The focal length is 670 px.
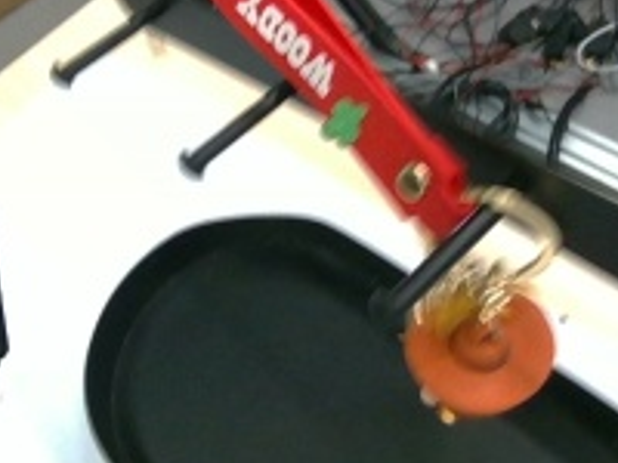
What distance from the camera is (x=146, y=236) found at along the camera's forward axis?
1.306 ft

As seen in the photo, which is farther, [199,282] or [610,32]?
[610,32]

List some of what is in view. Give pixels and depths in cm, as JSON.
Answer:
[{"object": "orange disc", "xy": [477, 365], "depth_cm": 19.3}]

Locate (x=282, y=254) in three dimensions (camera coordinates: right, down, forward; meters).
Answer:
(-0.015, 0.012, 0.367)

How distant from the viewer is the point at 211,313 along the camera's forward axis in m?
0.36

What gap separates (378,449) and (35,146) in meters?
0.32

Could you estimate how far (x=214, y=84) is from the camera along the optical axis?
18.19 inches

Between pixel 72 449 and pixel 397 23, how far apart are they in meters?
1.25

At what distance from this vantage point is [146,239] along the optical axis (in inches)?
15.63

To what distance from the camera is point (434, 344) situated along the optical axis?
198 millimetres

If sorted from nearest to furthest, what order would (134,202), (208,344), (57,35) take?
(208,344) → (134,202) → (57,35)

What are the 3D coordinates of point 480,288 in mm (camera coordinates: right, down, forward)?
(45, 15, 183)

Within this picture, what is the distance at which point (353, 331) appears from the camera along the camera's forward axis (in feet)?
1.10

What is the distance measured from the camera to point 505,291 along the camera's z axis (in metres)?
0.18

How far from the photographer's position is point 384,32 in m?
1.35

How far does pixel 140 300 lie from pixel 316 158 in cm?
13.4

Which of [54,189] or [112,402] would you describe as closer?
[112,402]

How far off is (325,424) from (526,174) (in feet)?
0.65
